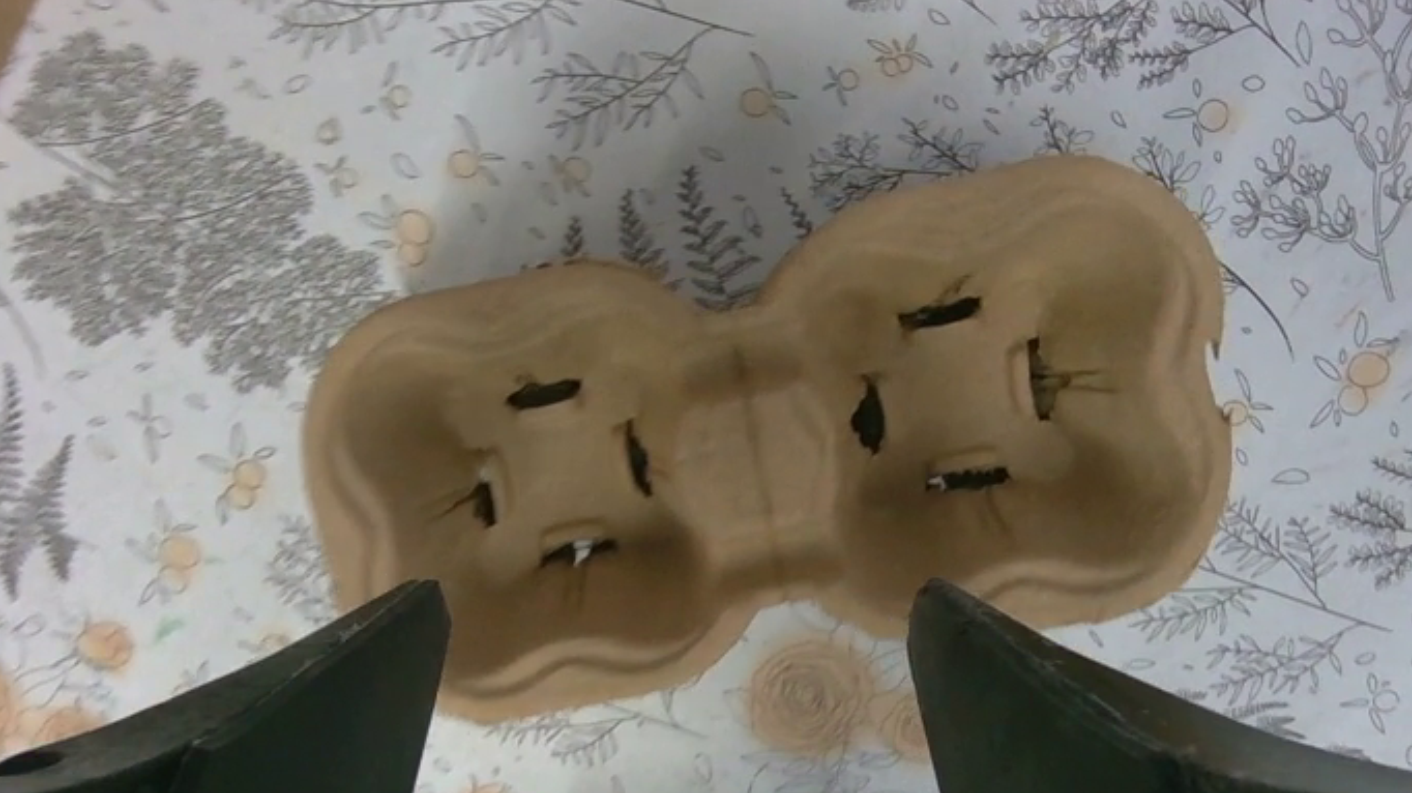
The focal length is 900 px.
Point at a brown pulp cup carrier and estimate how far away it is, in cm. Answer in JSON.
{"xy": [963, 346], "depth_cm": 23.7}
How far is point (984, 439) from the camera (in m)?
0.242
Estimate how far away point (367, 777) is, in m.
0.114
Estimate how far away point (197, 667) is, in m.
0.302
